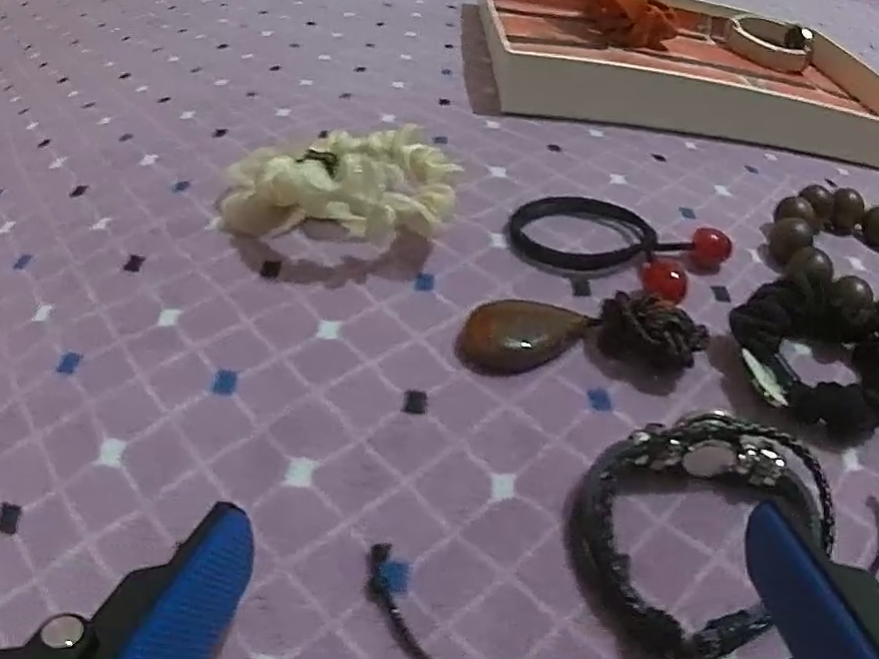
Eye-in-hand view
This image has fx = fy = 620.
Question: From which side of the photo should a sideways-moving cover start so that the brown teardrop pendant stays visible longer than the white scrunchie, right or left?
Answer: left

Question: Which way would a fan aimed from the white scrunchie at the brown teardrop pendant push the air, left or right as seen by the camera?
Answer: right

